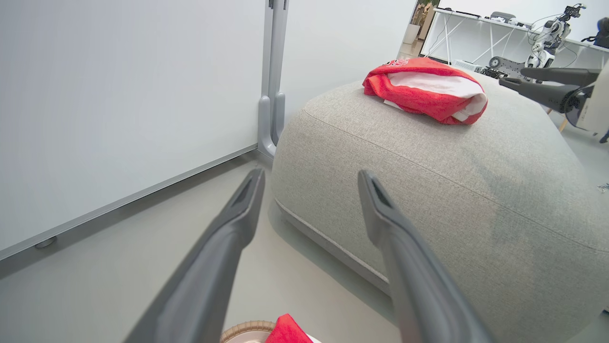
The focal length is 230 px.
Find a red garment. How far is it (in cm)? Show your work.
Pixel: (432, 89)
Opposite edges: (374, 69), (485, 109)
Size in pixels = √((485 − 374)² + (109 − 69)²) = 118 px
Real size ≈ 20.1 cm
Depth = focal length × real size ÷ size in pixels = 230 × 20.1 ÷ 118 = 39.2 cm
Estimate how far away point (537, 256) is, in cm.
27.5
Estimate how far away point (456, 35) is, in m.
3.388
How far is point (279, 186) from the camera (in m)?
0.500
